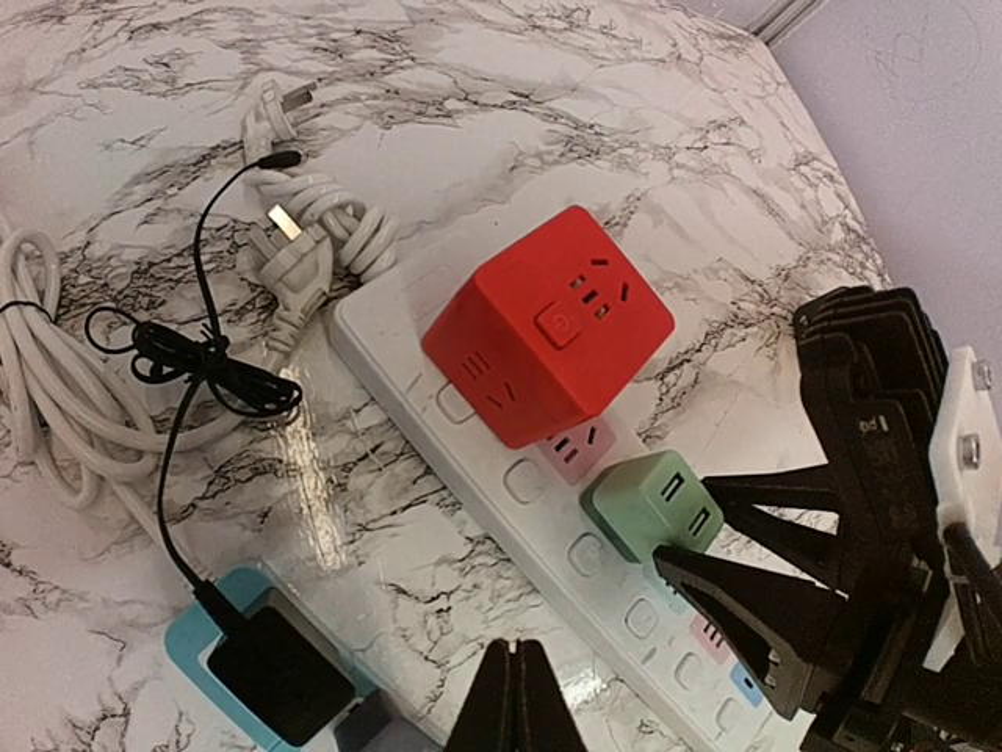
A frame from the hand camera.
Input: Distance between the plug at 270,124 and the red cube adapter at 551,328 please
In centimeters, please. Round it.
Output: 18 cm.
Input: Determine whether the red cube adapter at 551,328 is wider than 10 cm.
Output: No.
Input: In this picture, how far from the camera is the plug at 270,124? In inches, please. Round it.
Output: 9 in.
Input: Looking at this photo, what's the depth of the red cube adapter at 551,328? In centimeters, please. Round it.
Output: 16 cm.
